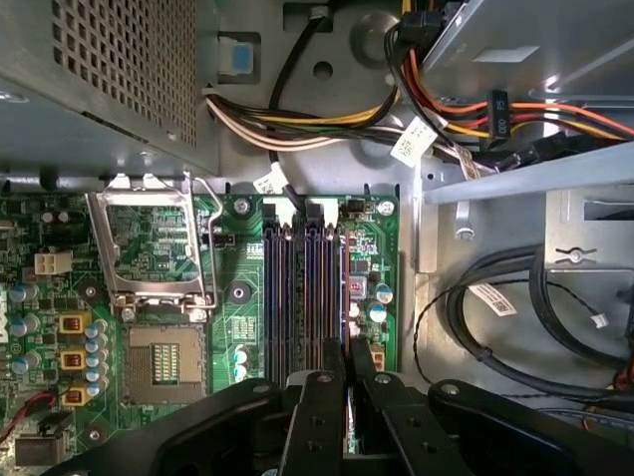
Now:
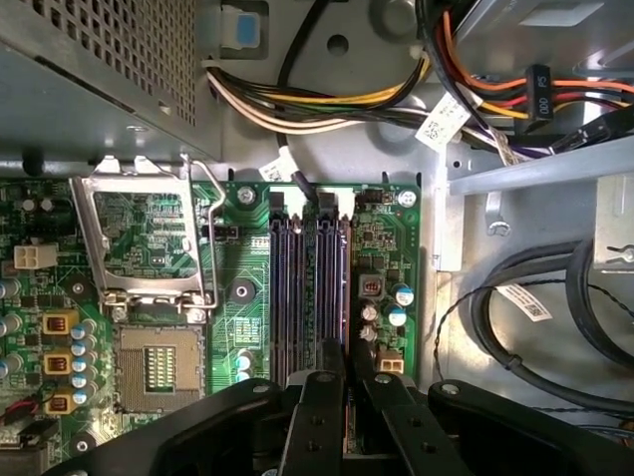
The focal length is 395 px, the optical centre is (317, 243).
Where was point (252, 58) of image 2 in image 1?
[246, 83]
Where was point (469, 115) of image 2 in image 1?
[436, 135]
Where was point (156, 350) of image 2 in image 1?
[161, 347]
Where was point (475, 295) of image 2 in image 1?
[449, 294]
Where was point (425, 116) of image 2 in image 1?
[400, 134]
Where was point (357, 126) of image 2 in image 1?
[341, 143]
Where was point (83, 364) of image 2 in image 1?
[96, 360]
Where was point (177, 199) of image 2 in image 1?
[180, 210]
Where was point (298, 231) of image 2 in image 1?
[288, 237]
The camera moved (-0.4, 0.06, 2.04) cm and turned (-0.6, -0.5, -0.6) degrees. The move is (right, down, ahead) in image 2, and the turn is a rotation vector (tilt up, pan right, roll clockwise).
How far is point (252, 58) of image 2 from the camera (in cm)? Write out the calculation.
Match in image 1: (246, 83)
Lens distortion: small
With the camera's turn undone = (246, 83) rotated by (0.6, 0.5, 0.6) degrees = (251, 78)
Shift in y = 78 - 58 = 20 px
Pixels from centre = 78 - 243 = -165 px
Depth = (focal length × move down - pixels from centre × move ahead) / shift = (395 × 0.06 - (-165) × 2.04) / 20 = (23.7 - (-336.6)) / 20 = 360.3 / 20 = 18.0 cm
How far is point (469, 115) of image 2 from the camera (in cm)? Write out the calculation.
Match in image 1: (436, 135)
Lens distortion: small
With the camera's turn undone = (436, 135) rotated by (0.6, 0.5, 0.6) degrees = (441, 132)
Shift in x = 441 - 469 = -28 px
Pixels from centre = 441 - 317 = 124 px
Depth = (focal length × move right - pixels from centre × move ahead) / shift = (395 × (-0.4) - 124 × 2.04) / (-28) = (-158 - 252.96) / (-28) = -410.96 / (-28) = 14.7 cm
